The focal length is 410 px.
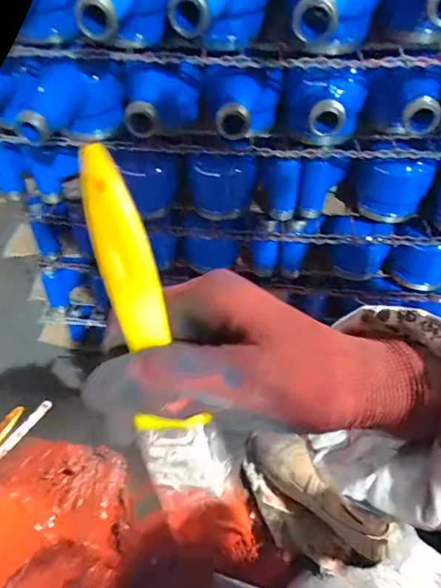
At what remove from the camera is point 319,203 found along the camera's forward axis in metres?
0.59

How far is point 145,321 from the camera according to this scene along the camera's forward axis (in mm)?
166

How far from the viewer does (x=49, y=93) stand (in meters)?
0.43

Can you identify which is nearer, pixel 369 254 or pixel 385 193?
pixel 385 193

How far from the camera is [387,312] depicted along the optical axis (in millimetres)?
215

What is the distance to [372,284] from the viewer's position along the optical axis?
2.017 ft

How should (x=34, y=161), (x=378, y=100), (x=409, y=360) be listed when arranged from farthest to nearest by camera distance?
(x=34, y=161) > (x=378, y=100) > (x=409, y=360)

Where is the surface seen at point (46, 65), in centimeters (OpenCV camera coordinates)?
(-18.1, -23.7, 41.1)

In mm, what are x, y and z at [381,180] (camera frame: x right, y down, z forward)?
(193, -137, 495)

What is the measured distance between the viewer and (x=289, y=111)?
43.5cm

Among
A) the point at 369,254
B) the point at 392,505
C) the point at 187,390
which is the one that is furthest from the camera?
the point at 369,254

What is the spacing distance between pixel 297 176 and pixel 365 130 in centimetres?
8.8

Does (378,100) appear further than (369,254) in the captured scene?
No

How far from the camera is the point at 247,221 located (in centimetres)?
53.9

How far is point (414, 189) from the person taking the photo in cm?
49.0

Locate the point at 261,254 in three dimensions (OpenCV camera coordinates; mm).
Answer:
(58, -57, 585)

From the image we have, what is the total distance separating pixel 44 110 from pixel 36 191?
0.395 ft

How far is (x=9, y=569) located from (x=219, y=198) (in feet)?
1.42

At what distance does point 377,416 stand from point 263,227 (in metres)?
0.38

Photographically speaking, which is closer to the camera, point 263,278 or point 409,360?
point 409,360

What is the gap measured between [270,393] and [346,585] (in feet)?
2.03

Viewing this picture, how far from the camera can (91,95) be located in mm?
428

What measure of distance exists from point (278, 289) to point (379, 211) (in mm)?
170
